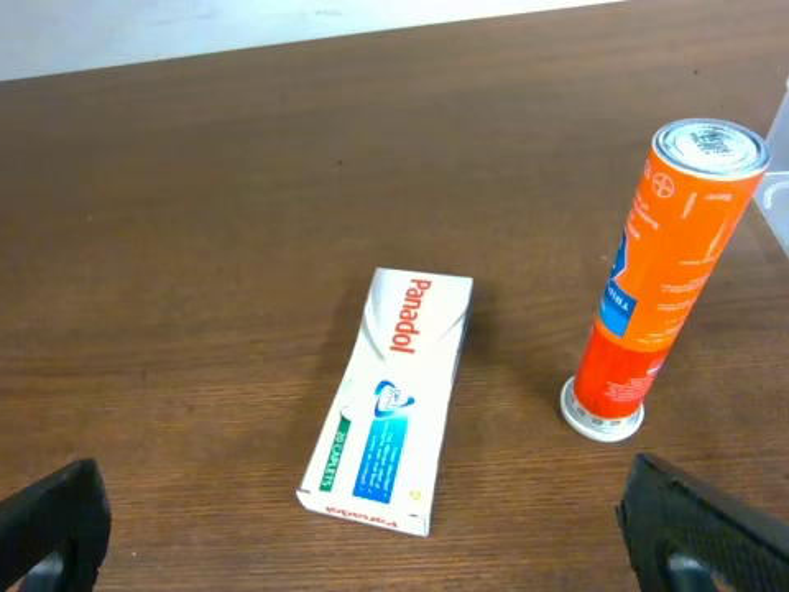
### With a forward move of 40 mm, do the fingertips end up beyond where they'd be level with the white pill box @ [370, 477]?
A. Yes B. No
B.

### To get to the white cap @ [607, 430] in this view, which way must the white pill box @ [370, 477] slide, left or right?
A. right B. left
A.

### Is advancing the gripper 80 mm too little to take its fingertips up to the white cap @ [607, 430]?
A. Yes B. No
A.

